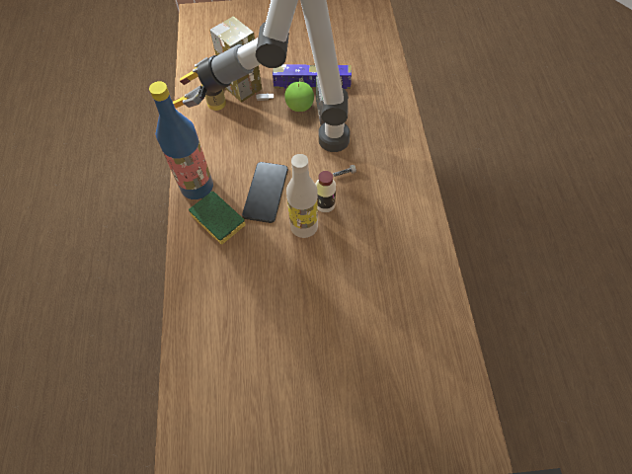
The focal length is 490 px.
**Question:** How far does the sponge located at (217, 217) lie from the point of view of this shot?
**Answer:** 106 centimeters

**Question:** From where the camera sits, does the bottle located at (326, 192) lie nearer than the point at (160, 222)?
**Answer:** yes

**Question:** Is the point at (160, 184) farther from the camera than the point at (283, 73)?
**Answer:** yes

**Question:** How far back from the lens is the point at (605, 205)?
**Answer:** 207 centimeters

